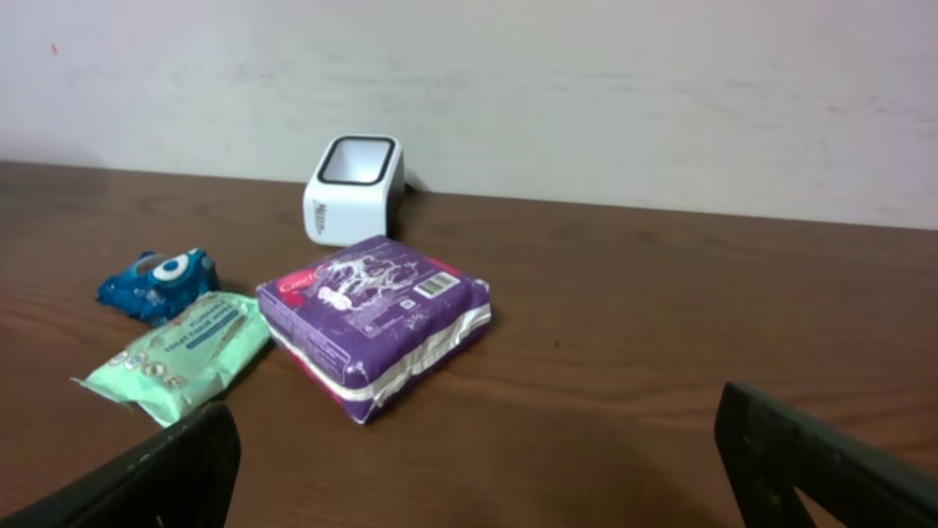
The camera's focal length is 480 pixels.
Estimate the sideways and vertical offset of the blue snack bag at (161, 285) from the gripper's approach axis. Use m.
The alignment correction needed for the blue snack bag at (161, 285) in the gripper's own frame is 0.225 meters left and 0.089 meters down.

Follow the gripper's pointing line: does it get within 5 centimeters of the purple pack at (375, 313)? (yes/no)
No

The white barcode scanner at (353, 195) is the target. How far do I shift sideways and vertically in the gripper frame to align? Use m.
Move 0.112 meters left and 0.064 meters down.

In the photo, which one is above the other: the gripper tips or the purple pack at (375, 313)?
In the photo, the purple pack at (375, 313) is above the gripper tips.

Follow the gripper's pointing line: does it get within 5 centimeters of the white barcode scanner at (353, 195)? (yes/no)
No

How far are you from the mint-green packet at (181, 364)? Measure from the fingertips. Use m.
Roughly 0.285 meters.

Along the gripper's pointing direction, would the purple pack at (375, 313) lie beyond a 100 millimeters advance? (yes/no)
Yes

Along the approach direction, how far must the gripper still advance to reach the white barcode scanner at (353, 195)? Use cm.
Estimated 38.0 centimeters.

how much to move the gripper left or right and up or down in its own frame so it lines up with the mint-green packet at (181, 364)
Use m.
Move the gripper 0.187 meters left and 0.118 meters down.

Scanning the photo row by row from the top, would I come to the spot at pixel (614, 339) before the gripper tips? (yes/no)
Yes.

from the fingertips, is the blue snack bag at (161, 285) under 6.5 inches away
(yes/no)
No

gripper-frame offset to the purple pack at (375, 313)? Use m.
The TCP reaches the purple pack at (375, 313) after a tool-frame translation of 0.059 meters left, 0.087 meters down and 0.195 meters forward.

